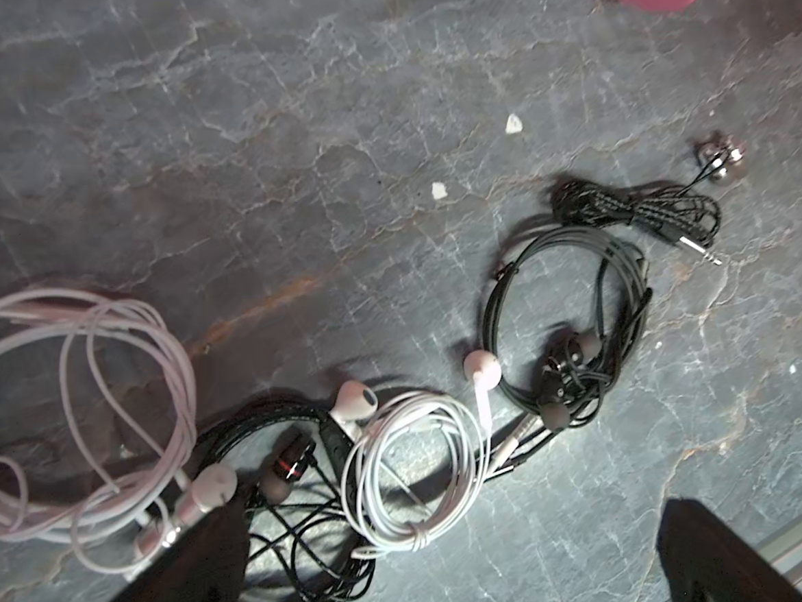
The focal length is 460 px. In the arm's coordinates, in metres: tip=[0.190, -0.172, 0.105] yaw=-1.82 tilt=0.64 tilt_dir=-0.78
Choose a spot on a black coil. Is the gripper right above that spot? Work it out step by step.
Black coil: at (567, 319)
Where the gripper would land: (383, 430)
Error right in the picture ≈ 0.093 m
Error up in the picture ≈ 0.034 m
Picture right, in the arm's axes = (cos(yaw), sin(yaw)) = (cos(-1.82), sin(-1.82)) = (-0.247, -0.969)
Picture up, in the arm's axes = (-sin(yaw), cos(yaw)) = (0.969, -0.247)
Move = error right × picture right + error up × picture up = 0.093 × (-0.247, -0.969) + 0.034 × (0.969, -0.247) = (0.010, -0.099) m
New position = tip + move = (0.190, -0.172) + (0.010, -0.099) = (0.200, -0.271) m
Distance to move = √(0.010² + (-0.099)²) = 0.100 m
Lined up (within 0.02 m)? 0.100 ≥ 0.02, so no
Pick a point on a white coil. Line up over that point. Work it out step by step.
White coil: at (414, 467)
Where the gripper would land: (383, 430)
Error right in the picture ≈ 0.018 m
Error up in the picture ≈ -0.022 m
Picture right, in the arm's axes = (cos(yaw), sin(yaw)) = (cos(-1.82), sin(-1.82)) = (-0.247, -0.969)
Picture up, in the arm's axes = (-sin(yaw), cos(yaw)) = (0.969, -0.247)
Move = error right × picture right + error up × picture up = 0.018 × (-0.247, -0.969) + (-0.022) × (0.969, -0.247) = (-0.026, -0.012) m
New position = tip + move = (0.190, -0.172) + (-0.026, -0.012) = (0.164, -0.184) m
Distance to move = √((-0.026)² + (-0.012)²) = 0.029 m
Lined up to begin with (within 0.02 m)? 0.029 ≥ 0.02, so no
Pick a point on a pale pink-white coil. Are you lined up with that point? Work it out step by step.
Pale pink-white coil: at (44, 418)
Where the gripper would land: (383, 430)
Error right in the picture ≈ -0.107 m
Error up in the picture ≈ 0.007 m
Picture right, in the arm's axes = (cos(yaw), sin(yaw)) = (cos(-1.82), sin(-1.82)) = (-0.247, -0.969)
Picture up, in the arm's axes = (-sin(yaw), cos(yaw)) = (0.969, -0.247)
Move = error right × picture right + error up × picture up = -0.107 × (-0.247, -0.969) + 0.007 × (0.969, -0.247) = (0.033, 0.102) m
New position = tip + move = (0.190, -0.172) + (0.033, 0.102) = (0.223, -0.070) m
Distance to move = √(0.033² + 0.102²) = 0.107 m
Lined up (within 0.02 m)? 0.107 ≥ 0.02, so no
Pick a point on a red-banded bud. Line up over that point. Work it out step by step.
Red-banded bud: at (293, 461)
Where the gripper would land: (383, 430)
Error right in the picture ≈ -0.030 m
Error up in the picture ≈ -0.011 m
Picture right, in the arm's axes = (cos(yaw), sin(yaw)) = (cos(-1.82), sin(-1.82)) = (-0.247, -0.969)
Picture up, in the arm's axes = (-sin(yaw), cos(yaw)) = (0.969, -0.247)
Move = error right × picture right + error up × picture up = -0.030 × (-0.247, -0.969) + (-0.011) × (0.969, -0.247) = (-0.003, 0.032) m
New position = tip + move = (0.190, -0.172) + (-0.003, 0.032) = (0.187, -0.140) m
Distance to move = √((-0.003)² + 0.032²) = 0.032 m
Lined up to begin with (within 0.02 m)? 0.032 ≥ 0.02, so no
